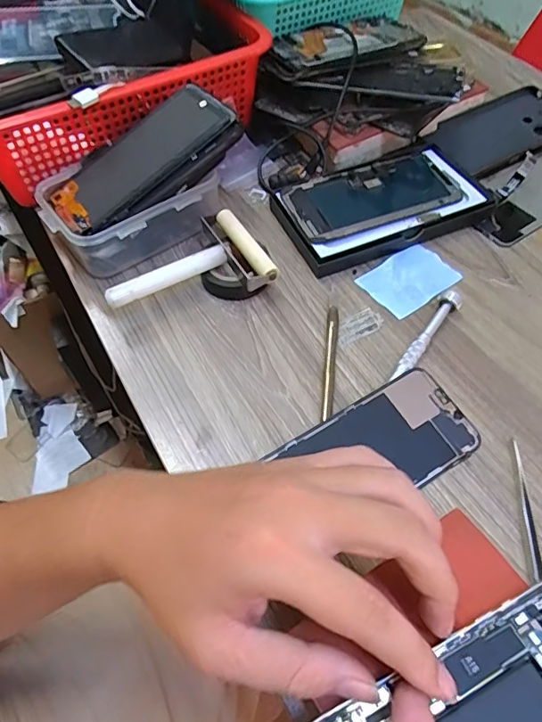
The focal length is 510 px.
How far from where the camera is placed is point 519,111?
0.54 m

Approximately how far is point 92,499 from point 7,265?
0.85 m

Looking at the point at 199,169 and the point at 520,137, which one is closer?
the point at 199,169

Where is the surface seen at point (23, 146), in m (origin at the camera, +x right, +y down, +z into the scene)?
(-0.205, -0.178, 0.424)

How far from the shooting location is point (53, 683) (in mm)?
388

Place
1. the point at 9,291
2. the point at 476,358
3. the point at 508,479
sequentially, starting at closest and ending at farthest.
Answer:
the point at 508,479
the point at 476,358
the point at 9,291

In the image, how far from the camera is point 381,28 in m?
0.52

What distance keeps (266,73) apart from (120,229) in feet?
0.87

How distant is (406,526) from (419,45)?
0.50 m

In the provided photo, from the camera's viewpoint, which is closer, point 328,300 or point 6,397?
point 328,300

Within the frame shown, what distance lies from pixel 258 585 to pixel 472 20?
2554 mm

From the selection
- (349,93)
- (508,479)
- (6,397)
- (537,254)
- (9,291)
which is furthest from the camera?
(6,397)

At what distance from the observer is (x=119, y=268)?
0.43 m

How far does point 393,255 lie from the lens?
0.43 meters

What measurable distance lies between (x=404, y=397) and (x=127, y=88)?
334mm

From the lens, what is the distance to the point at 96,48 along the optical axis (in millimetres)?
497

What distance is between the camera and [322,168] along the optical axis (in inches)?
19.25

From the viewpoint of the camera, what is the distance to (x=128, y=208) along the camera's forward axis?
0.40 metres

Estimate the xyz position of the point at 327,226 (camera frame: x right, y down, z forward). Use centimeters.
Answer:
(4.8, -11.4, 43.6)

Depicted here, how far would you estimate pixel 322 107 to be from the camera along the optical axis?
0.49 metres

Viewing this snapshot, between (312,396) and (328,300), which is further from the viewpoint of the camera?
(328,300)

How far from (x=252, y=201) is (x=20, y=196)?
0.21 m

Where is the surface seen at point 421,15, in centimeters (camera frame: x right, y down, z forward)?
(20.7, -47.6, 70.5)
